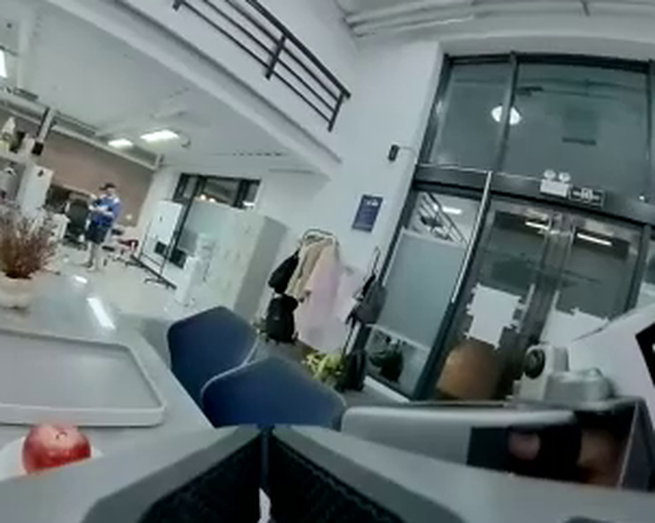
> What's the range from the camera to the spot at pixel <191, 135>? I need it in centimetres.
~455.4 centimetres.
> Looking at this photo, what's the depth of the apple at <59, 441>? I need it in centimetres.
~25.0 centimetres.
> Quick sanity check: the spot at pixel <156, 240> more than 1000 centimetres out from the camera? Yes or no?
No.
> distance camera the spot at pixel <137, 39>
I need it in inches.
~83.7 inches.
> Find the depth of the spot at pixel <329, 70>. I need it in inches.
~165.5 inches.
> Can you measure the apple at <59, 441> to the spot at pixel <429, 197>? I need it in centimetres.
~411.3 centimetres.
